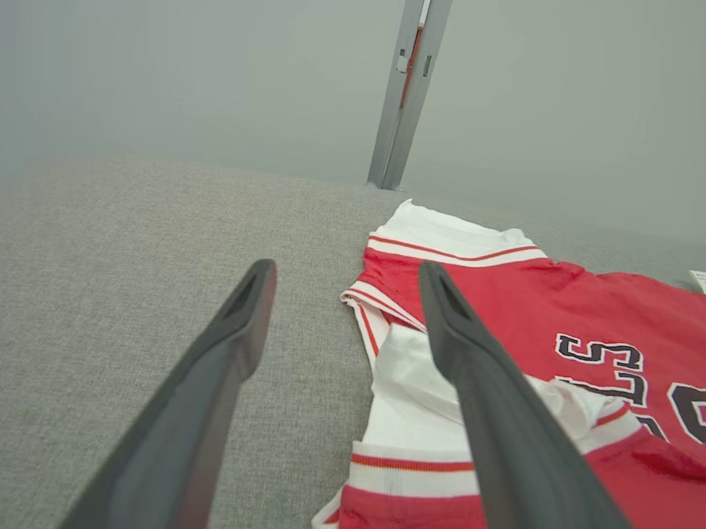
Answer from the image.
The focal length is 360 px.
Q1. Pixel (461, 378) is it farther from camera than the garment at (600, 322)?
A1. No.

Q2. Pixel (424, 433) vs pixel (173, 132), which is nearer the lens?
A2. Measured from the camera, the closer of pixel (424, 433) and pixel (173, 132) is pixel (424, 433).

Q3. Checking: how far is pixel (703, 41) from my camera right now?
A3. The photo places pixel (703, 41) at a depth of 668 millimeters.

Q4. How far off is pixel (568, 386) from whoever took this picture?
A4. The photo places pixel (568, 386) at a depth of 182 millimeters.

